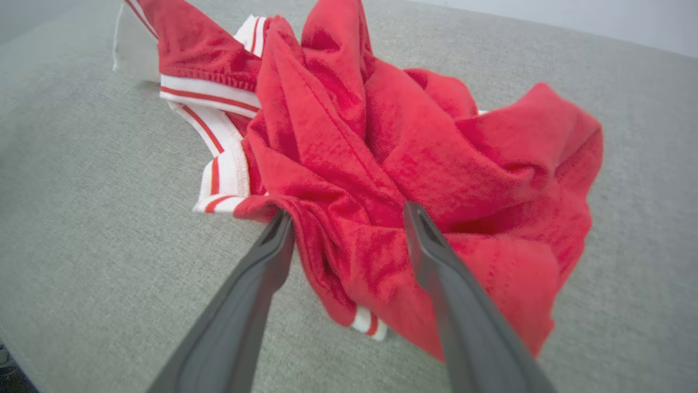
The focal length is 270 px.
Find out if the red cloth seen at (414, 180) is farther than 170 mm from the camera
Write 1 for yes and 0 for no. -> 0
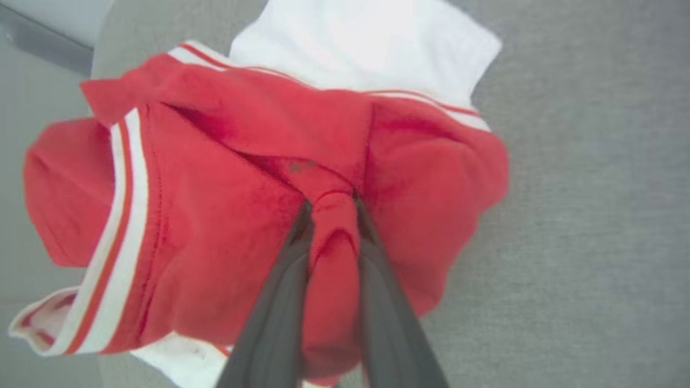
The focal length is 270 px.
Find out if the spot at (546, 54) is farther than 70 mm from the camera
Write 1 for yes and 0 for no. -> 1
